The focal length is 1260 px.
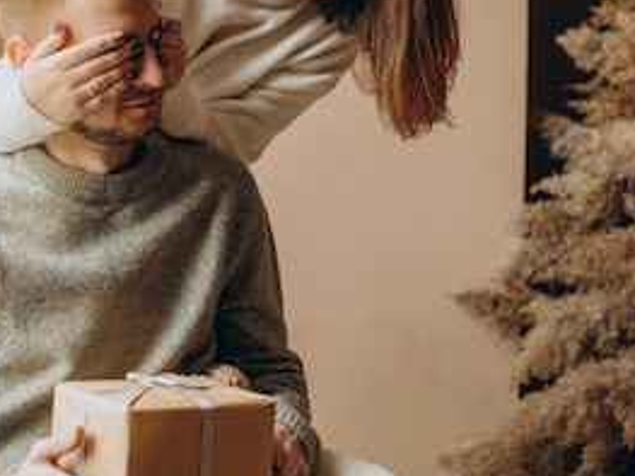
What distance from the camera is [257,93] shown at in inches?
63.0

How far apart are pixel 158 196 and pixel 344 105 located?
969 millimetres

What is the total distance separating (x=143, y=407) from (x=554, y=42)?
1.47 m

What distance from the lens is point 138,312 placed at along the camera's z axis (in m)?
1.38

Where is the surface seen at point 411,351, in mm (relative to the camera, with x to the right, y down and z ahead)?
(180, 216, 2393)

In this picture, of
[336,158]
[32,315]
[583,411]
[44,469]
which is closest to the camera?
[44,469]

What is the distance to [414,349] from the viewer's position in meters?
2.39

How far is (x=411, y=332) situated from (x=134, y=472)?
1352 millimetres

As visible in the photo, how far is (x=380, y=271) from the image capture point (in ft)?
7.78

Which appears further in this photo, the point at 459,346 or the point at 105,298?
the point at 459,346

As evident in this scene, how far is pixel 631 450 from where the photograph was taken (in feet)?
6.51

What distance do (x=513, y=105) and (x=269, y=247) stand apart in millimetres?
960

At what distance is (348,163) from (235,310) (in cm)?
90

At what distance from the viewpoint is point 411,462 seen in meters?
2.43

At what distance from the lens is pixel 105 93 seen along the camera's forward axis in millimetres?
1262

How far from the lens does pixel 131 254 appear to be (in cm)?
137

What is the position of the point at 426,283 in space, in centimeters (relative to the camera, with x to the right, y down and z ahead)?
(21, 9, 238)

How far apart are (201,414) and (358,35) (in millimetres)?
624

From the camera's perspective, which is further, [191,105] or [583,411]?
[583,411]

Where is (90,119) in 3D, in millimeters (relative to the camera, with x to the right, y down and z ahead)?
(-230, -120, 1289)

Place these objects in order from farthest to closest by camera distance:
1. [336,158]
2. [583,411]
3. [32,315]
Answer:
1. [336,158]
2. [583,411]
3. [32,315]

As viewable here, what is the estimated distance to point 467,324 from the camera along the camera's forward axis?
2390 millimetres

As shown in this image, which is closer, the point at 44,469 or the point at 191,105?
the point at 44,469
